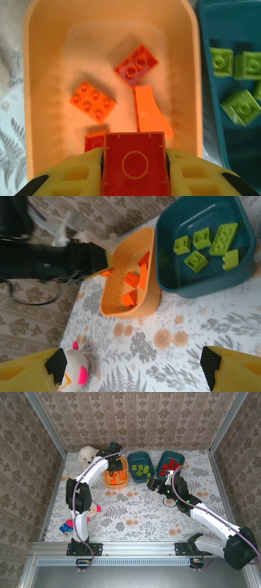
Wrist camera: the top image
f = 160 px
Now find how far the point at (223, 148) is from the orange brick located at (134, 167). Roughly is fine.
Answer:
12 cm
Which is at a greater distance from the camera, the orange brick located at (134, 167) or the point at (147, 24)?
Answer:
the point at (147, 24)
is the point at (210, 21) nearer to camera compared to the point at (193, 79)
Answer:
no
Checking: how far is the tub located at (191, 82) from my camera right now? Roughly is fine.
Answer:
16 cm
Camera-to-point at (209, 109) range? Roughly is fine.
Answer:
17 cm
